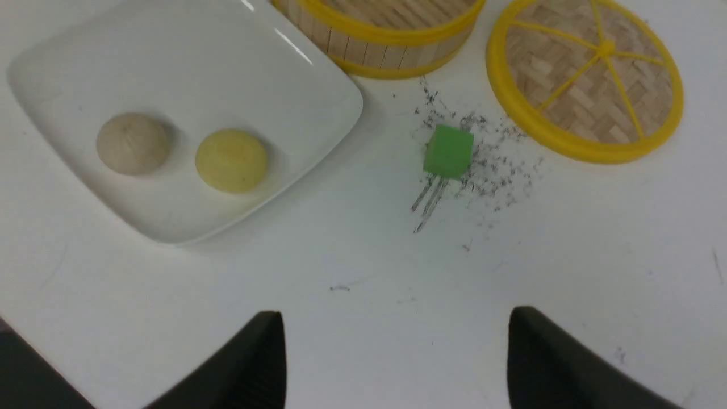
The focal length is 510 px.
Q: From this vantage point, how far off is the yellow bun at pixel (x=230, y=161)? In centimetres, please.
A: 39.0 centimetres
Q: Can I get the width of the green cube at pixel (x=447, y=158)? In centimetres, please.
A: 3.7 centimetres
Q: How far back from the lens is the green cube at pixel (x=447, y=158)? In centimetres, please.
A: 42.5 centimetres
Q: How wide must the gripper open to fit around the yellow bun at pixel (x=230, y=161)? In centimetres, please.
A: 5.4 centimetres
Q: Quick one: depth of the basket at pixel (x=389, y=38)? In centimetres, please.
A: 43.0 centimetres
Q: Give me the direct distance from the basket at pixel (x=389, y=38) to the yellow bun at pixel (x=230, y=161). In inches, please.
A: 6.6 inches
